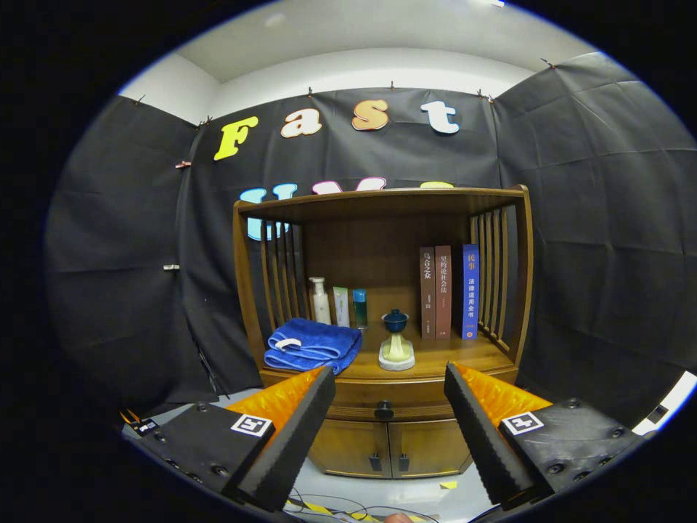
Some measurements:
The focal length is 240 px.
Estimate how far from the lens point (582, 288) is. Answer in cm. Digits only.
53.4
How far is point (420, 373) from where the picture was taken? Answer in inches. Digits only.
15.4
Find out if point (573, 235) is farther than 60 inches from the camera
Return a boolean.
False
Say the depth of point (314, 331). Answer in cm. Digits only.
52.0
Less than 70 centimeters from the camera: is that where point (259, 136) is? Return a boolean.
False
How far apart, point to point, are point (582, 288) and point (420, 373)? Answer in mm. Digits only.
726
